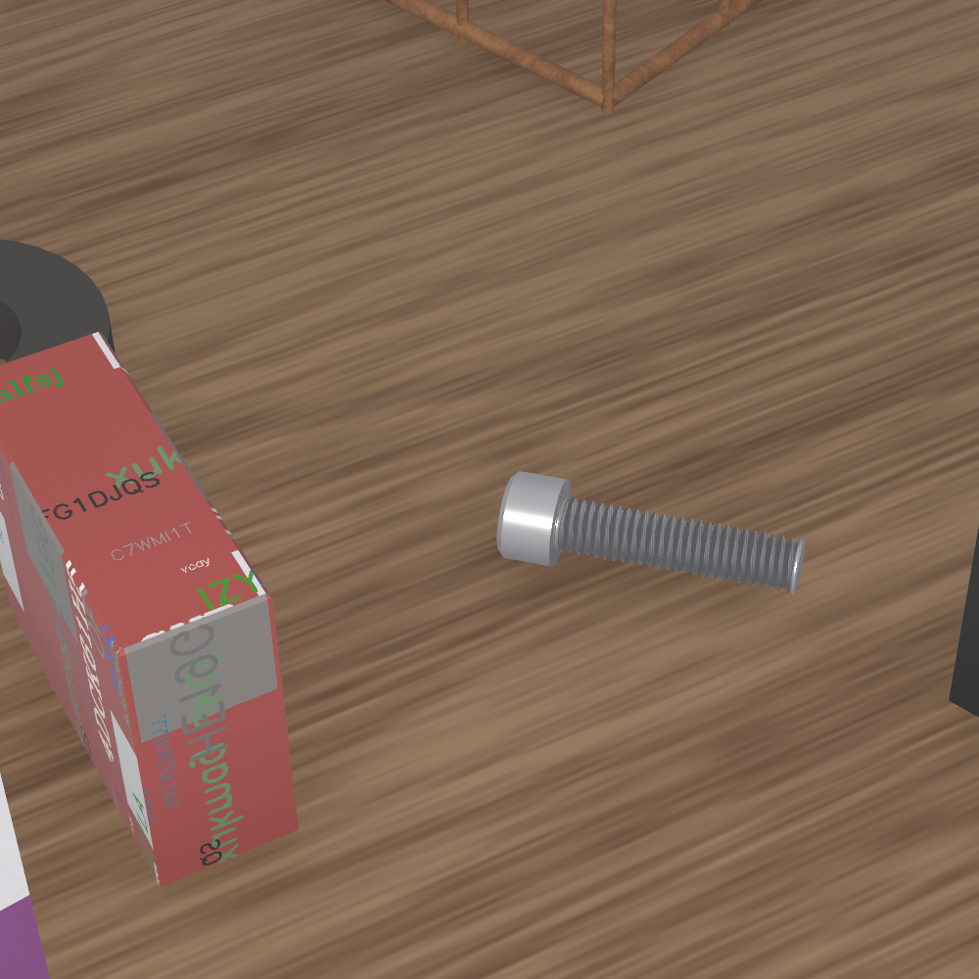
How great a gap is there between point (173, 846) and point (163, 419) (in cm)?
13.0

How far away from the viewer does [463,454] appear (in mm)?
556

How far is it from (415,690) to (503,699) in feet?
0.059

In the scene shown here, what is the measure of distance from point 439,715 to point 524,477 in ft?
0.182

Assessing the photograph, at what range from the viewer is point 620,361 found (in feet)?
1.892

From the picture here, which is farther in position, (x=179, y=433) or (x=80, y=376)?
(x=179, y=433)

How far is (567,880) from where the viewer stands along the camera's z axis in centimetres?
47.3

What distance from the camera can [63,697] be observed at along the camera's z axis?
500 mm

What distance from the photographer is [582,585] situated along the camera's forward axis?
1.728ft

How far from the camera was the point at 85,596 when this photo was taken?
43.6 cm

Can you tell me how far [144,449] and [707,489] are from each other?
14.0 centimetres

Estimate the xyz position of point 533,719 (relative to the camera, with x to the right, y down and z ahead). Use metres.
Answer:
(0.009, 0.046, 0.501)

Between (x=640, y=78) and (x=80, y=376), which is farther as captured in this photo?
(x=640, y=78)

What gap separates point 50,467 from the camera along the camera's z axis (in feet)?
1.504

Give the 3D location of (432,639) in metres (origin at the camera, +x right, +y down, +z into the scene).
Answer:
(-0.012, 0.031, 0.517)

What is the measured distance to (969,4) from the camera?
0.677m

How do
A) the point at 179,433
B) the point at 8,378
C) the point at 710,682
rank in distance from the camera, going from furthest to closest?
the point at 179,433 > the point at 710,682 > the point at 8,378
